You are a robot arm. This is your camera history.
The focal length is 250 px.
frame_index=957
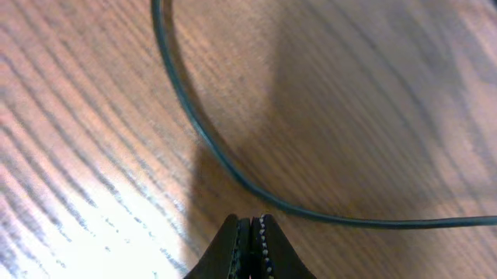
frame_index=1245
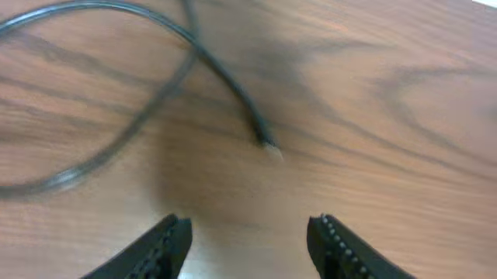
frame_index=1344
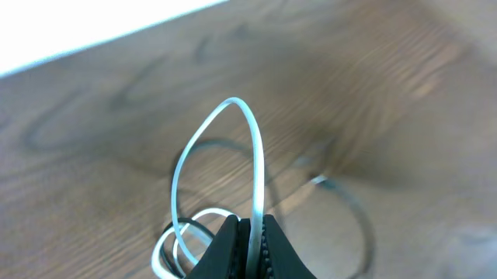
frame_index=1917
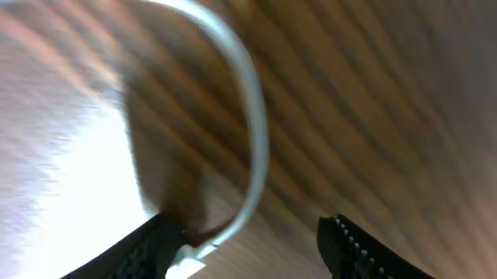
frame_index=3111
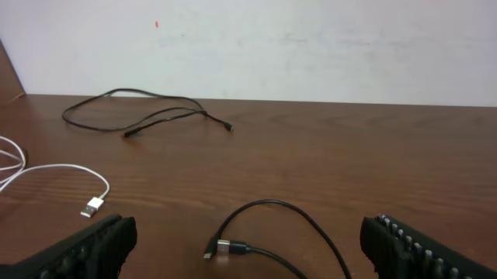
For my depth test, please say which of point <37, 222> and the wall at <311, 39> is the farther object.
the wall at <311, 39>
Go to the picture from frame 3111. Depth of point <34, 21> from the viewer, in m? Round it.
0.54 metres
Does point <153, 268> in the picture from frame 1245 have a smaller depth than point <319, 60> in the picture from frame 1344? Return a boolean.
true
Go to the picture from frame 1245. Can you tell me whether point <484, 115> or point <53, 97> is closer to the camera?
point <53, 97>
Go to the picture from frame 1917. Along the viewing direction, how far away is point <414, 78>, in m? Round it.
0.09 metres
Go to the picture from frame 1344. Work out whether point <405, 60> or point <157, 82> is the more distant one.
point <405, 60>
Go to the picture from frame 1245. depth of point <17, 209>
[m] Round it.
0.13 metres
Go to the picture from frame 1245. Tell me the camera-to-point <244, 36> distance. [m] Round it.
0.17 metres
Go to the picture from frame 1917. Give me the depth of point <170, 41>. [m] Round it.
0.08 metres
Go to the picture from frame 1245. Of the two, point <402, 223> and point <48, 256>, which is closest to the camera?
point <48, 256>
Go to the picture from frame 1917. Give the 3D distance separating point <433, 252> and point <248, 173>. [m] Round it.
0.11 metres
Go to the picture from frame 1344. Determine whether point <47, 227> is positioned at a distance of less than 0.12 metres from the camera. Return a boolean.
false
